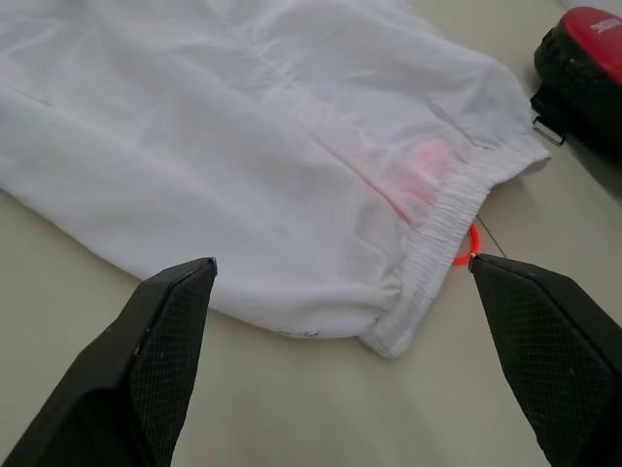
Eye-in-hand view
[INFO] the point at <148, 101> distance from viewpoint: 247 mm
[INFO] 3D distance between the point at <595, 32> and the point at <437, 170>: 240 mm
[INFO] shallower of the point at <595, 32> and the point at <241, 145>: The point at <241, 145>
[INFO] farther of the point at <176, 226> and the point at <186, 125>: The point at <186, 125>
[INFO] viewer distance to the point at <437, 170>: 276 mm
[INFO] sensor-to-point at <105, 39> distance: 262 mm
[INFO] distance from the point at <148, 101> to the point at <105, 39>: 63 mm
